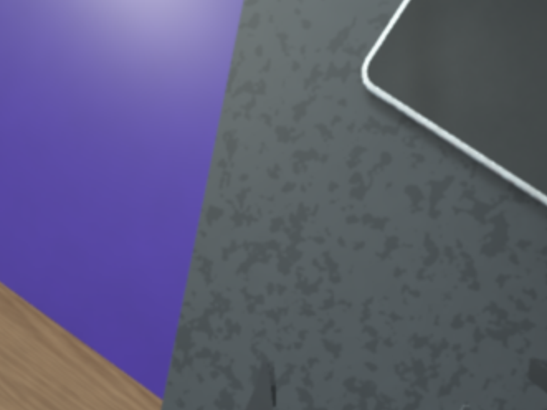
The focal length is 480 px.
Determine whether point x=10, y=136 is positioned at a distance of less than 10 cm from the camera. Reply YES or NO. NO
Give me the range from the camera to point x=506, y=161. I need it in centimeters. 24.2 cm
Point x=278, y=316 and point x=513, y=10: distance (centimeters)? 19.2 cm
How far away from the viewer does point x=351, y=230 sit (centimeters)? 26.5 cm
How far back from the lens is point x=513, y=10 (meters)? 0.243 m
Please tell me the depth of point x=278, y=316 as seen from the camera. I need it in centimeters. 27.3 cm
